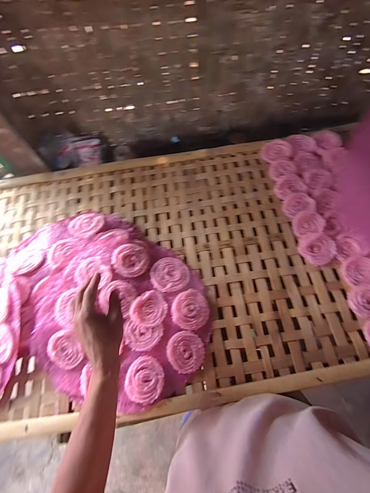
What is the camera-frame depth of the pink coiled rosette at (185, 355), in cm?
48.2
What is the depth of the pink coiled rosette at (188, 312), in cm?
51.4
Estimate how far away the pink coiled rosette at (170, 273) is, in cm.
54.7
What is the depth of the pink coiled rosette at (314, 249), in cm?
56.1
